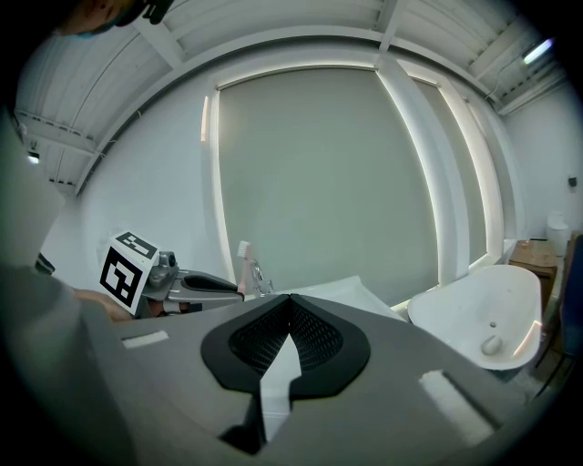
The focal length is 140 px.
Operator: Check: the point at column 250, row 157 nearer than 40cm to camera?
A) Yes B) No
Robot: B) No
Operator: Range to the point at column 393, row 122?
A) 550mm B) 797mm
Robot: B) 797mm
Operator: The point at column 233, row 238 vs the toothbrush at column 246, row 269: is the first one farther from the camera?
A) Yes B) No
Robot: A) Yes
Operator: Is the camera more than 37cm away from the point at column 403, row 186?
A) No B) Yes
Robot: B) Yes
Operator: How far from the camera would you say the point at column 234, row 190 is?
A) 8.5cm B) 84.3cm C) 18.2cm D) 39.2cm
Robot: B) 84.3cm
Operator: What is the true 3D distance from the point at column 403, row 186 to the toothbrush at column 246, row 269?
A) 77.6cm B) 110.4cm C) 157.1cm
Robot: B) 110.4cm
